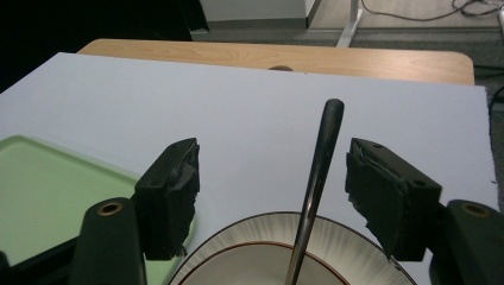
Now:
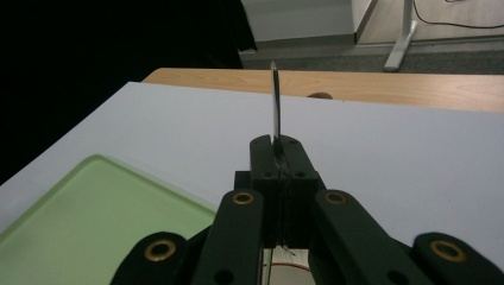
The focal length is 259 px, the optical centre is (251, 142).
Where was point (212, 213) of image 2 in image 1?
hidden
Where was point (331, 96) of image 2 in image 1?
[292, 69]
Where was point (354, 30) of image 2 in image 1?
[306, 14]
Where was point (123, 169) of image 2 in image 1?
[53, 151]
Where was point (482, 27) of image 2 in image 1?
[415, 20]
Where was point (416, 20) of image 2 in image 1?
[362, 9]
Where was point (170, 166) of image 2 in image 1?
[114, 146]
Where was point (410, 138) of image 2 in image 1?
[373, 108]
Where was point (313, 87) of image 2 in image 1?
[272, 60]
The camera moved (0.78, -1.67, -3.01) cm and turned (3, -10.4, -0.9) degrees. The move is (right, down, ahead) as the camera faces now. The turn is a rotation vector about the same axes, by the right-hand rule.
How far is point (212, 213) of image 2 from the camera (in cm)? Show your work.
Same point in image 1: hidden, so can't triangulate
Depth ~ 30.5 cm
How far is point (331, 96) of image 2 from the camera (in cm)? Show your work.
Same point in image 1: (292, 69)
Lens distortion: small
With the camera's turn undone = (292, 69) rotated by (-3, 10.4, 0.9) degrees = (342, 81)
Disparity in y = 81 - 96 = -15 px
Pixels from centre = 81 - 142 = -61 px
Depth = (focal length * move down - pixels from centre * move ahead) / disparity = (259 * (-1.67) - (-61) * (-3.01)) / (-15) = (-432.53 - 183.61) / (-15) = -616.14 / (-15) = 41.1 cm
